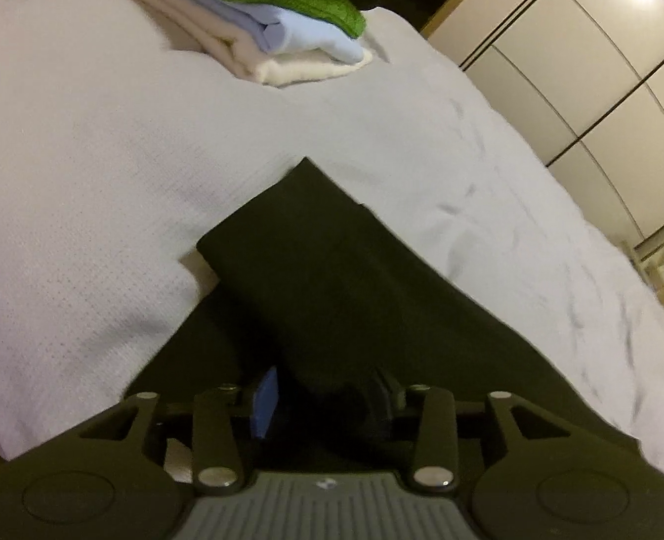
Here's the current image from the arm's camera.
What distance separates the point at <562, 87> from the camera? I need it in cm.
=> The depth is 174.6 centimeters.
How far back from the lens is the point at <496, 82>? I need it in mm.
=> It's about 1939 millimeters away.
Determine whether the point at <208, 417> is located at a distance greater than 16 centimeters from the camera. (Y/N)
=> N
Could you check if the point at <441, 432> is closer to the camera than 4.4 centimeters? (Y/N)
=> N
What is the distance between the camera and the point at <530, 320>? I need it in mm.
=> Its depth is about 420 millimeters.
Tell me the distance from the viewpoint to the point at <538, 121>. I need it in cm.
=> Looks like 193.5 centimeters.
